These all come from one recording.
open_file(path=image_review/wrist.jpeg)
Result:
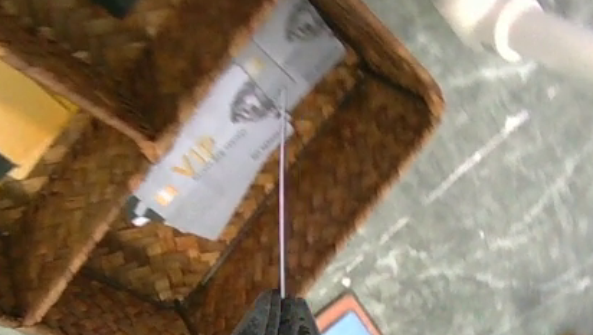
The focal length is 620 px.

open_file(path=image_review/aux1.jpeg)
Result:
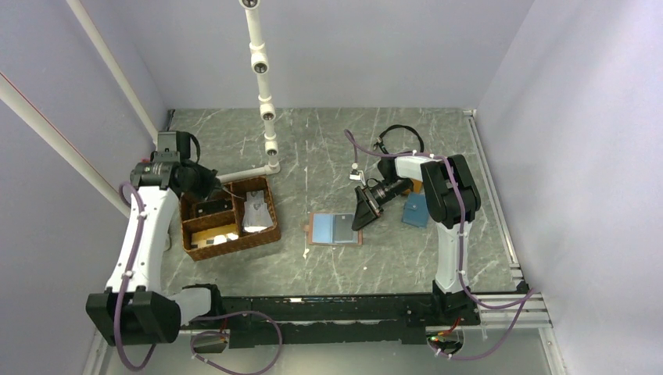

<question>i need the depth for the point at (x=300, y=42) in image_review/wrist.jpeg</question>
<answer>335 mm</answer>
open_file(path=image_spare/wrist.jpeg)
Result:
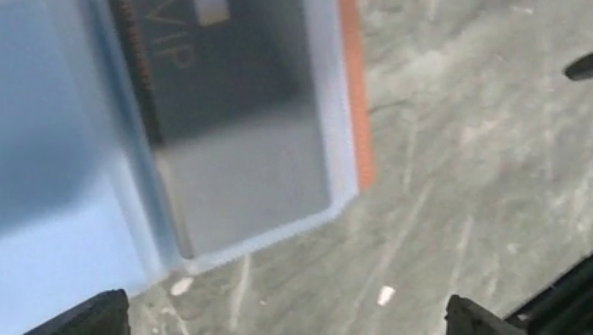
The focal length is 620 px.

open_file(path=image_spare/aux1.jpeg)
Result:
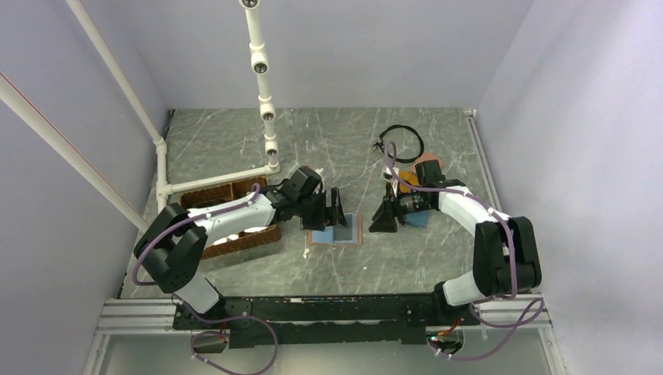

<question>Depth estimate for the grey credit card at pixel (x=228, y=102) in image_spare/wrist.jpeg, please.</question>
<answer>184 mm</answer>
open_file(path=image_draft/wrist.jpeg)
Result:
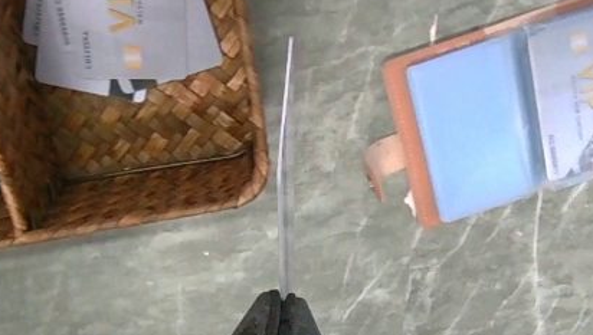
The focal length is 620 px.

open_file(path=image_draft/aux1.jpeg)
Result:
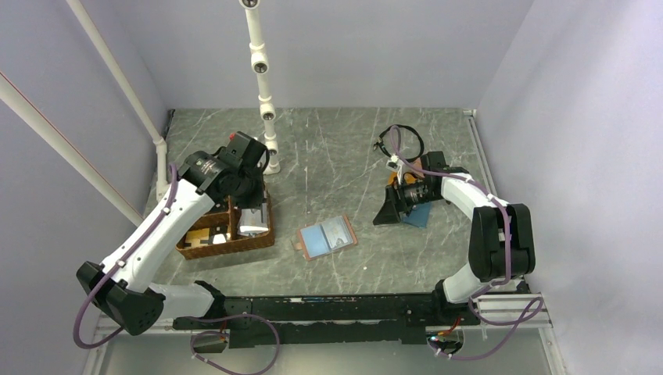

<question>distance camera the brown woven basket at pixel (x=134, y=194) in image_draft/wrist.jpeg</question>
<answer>304 mm</answer>
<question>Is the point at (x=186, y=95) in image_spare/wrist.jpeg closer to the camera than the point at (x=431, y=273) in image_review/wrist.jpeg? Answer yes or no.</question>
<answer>yes</answer>
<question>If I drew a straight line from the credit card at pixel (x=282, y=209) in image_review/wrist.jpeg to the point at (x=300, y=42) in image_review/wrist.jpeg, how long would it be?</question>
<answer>90 mm</answer>
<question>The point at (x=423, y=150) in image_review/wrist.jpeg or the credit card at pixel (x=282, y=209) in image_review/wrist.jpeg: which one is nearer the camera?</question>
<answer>the credit card at pixel (x=282, y=209) in image_review/wrist.jpeg</answer>
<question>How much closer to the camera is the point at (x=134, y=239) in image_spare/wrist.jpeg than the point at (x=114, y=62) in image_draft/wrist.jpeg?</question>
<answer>131 mm</answer>
